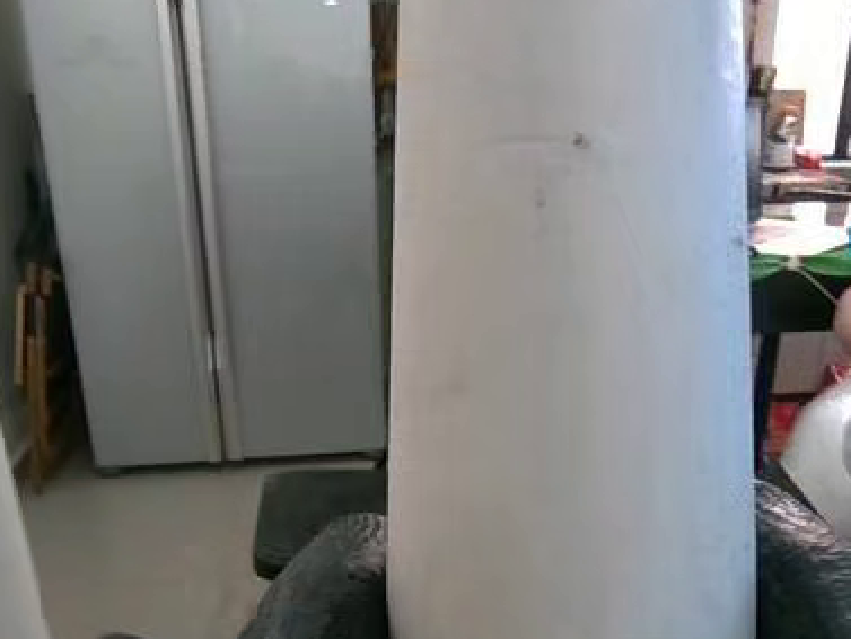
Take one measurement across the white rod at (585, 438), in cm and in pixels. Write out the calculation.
True span ≈ 2.8 cm
Edge pixels: (393, 438), (750, 438)
Span in pixels = 750 - 393 = 357 px
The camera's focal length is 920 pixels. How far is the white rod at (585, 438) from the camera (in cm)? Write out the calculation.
Depth = focal length · true span / span in pixels = 920 · 2.8 / 357 = 7.2 cm
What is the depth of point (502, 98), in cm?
6.7
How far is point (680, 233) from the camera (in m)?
0.068
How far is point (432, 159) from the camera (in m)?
0.070
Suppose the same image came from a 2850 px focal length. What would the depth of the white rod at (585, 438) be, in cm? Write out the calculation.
Depth = focal length · true span / span in pixels = 2850 · 2.8 / 357 = 22.4 cm
